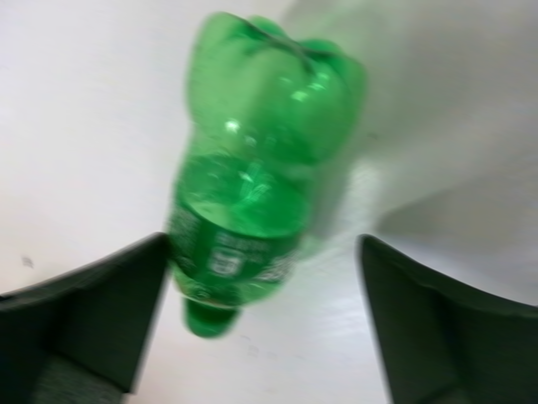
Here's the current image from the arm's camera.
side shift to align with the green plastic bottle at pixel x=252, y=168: left by 0.002 m
